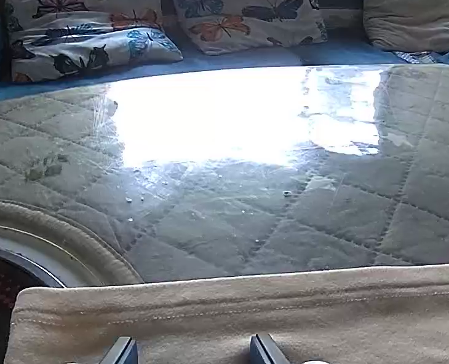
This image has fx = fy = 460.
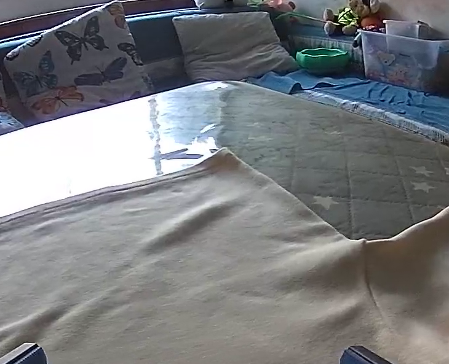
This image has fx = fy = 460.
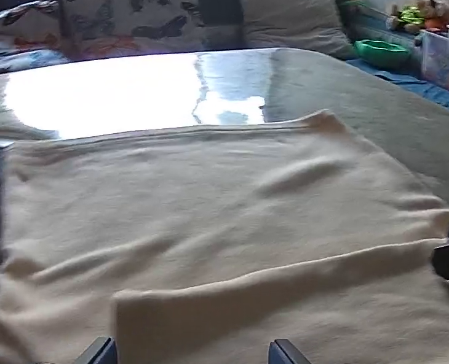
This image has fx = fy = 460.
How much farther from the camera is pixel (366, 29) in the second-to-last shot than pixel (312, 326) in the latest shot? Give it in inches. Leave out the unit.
74
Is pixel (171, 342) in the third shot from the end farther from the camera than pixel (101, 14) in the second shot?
Nope
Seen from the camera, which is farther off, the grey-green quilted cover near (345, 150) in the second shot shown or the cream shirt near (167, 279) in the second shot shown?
grey-green quilted cover
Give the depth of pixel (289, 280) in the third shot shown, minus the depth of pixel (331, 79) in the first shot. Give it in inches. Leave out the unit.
-10
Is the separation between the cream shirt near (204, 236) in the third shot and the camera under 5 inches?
Nope
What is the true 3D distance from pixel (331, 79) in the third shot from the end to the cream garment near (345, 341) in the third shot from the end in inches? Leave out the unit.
13
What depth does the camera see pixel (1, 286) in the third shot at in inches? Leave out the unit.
7
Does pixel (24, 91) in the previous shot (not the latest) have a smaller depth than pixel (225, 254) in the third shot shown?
Nope
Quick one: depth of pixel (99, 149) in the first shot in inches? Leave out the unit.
12
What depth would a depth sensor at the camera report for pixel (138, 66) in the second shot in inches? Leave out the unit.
83
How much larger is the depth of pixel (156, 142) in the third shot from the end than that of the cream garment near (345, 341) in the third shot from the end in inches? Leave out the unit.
6
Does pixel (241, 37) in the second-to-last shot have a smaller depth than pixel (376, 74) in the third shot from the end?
Nope
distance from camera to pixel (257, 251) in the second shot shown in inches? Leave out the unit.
12
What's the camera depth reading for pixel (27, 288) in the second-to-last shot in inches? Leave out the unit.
10
